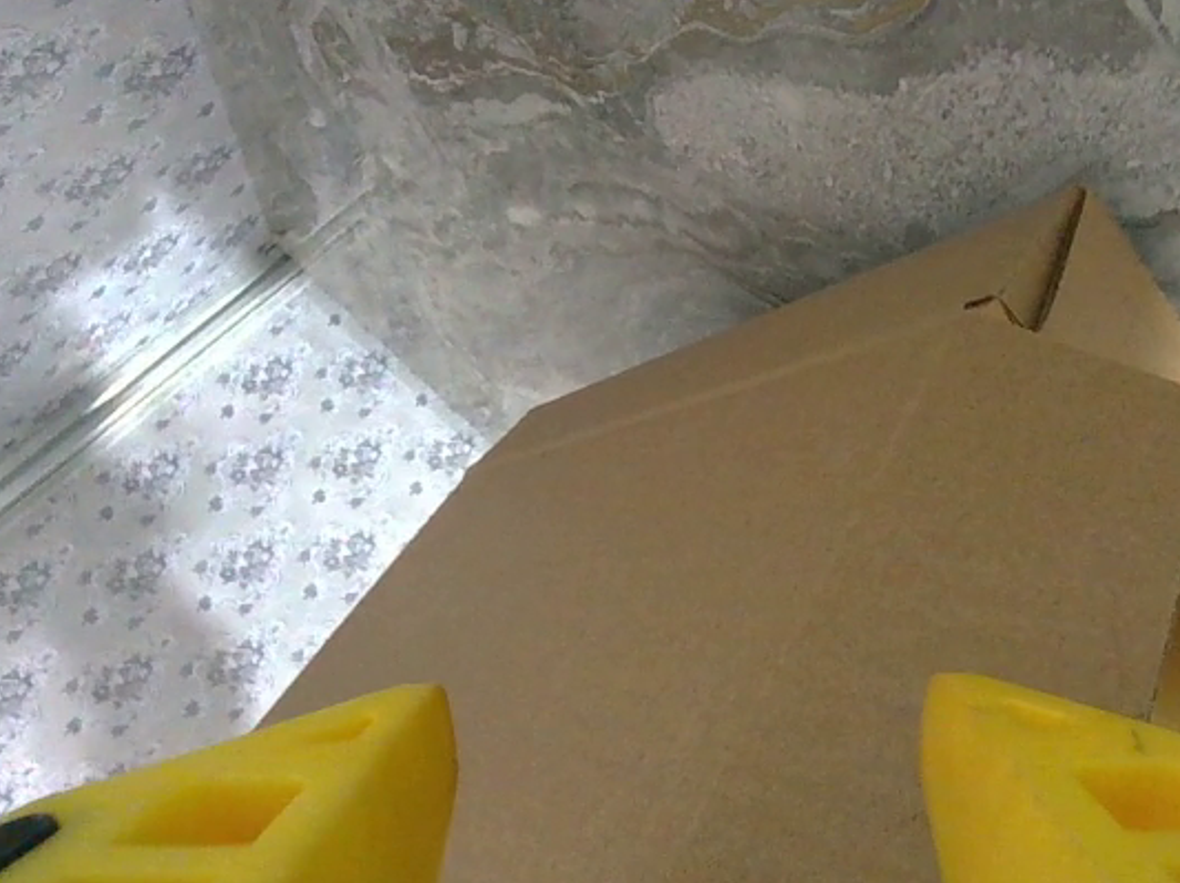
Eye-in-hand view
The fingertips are 160mm off the table.
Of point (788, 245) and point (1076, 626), point (788, 245) is lower.
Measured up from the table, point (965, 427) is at 86mm.
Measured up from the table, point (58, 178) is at 116mm.
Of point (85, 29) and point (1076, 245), point (85, 29) is higher.
